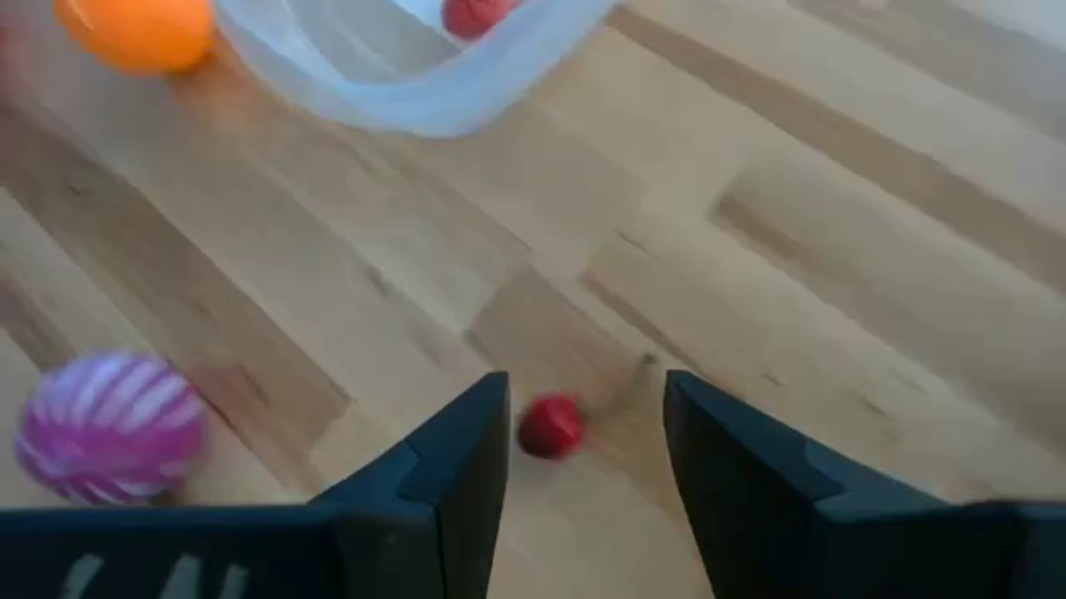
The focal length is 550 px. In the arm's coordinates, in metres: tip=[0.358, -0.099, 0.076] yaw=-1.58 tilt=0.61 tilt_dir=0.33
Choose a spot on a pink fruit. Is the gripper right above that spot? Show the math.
Pink fruit: pixel (109, 440)
Going straight down, the gripper lands at: (632, 407)
Error right in the image ≈ -0.171 m
Error up in the image ≈ -0.012 m
Image right, in the arm's axes = (cos(yaw), sin(yaw)) = (cos(-1.58), sin(-1.58)) = (-0.009, -1.000)
Image up, in the arm's axes = (-sin(yaw), cos(yaw)) = (1.000, -0.009)
Move = error right × image right + error up × image up = -0.171 × (-0.009, -1.000) + (-0.012) × (1.000, -0.009) = (-0.010, 0.171) m
New position = tip + move = (0.358, -0.099) + (-0.010, 0.171) = (0.348, 0.072) m
Length of the move = √((-0.010)² + 0.171²) = 0.171 m
Lined up (within 0.02 m)? 0.171 ≥ 0.02, so no
